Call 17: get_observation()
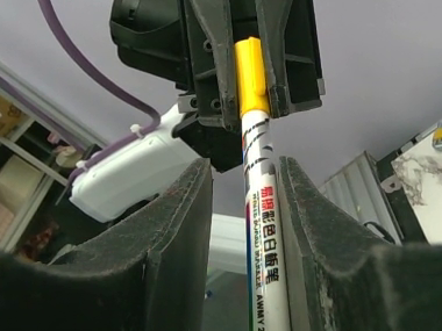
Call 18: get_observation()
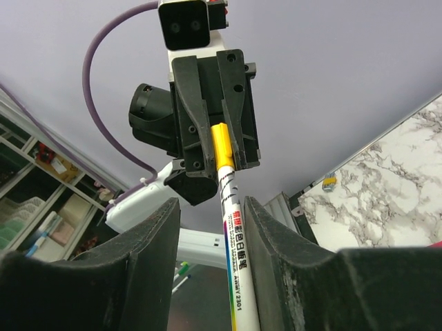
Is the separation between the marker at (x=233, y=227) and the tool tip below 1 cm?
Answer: no
